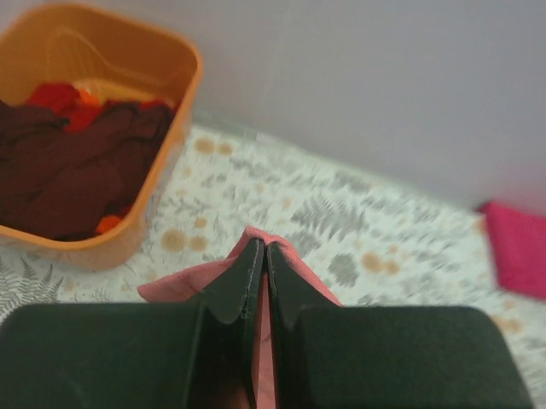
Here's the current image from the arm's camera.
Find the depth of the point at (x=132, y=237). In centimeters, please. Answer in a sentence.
The camera sees the point at (x=132, y=237) at a depth of 44.8 cm.
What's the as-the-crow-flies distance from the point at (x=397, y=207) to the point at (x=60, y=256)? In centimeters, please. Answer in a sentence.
The direct distance between the point at (x=397, y=207) and the point at (x=60, y=256) works out to 60.3 cm.
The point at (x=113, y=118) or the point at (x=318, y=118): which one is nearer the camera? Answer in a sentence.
Of the point at (x=113, y=118) and the point at (x=318, y=118), the camera is closer to the point at (x=113, y=118).
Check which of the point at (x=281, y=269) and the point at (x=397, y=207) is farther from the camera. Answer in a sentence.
Of the point at (x=281, y=269) and the point at (x=397, y=207), the more distant from the viewpoint is the point at (x=397, y=207).
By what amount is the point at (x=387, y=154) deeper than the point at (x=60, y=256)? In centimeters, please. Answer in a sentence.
Compared with the point at (x=60, y=256), the point at (x=387, y=154) is farther from the lens by 22.4 cm.
